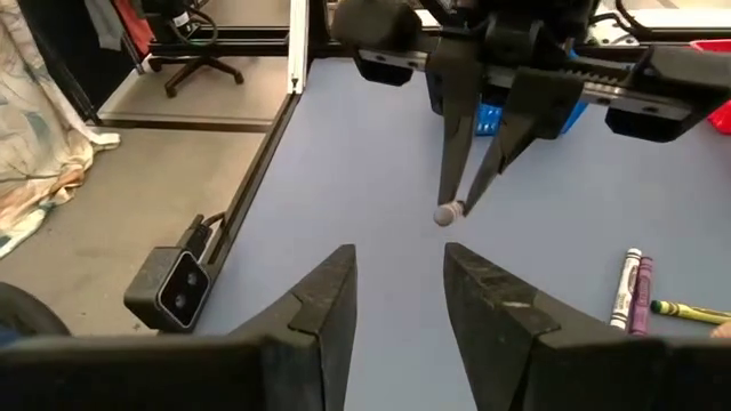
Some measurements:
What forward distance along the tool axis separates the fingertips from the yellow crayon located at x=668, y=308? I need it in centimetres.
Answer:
Looks like 12.6 centimetres.
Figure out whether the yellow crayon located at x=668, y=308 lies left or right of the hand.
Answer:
Should be right.
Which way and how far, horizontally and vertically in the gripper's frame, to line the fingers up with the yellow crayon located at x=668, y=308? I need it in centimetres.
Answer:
Move 20.6 centimetres right and 10.7 centimetres down.
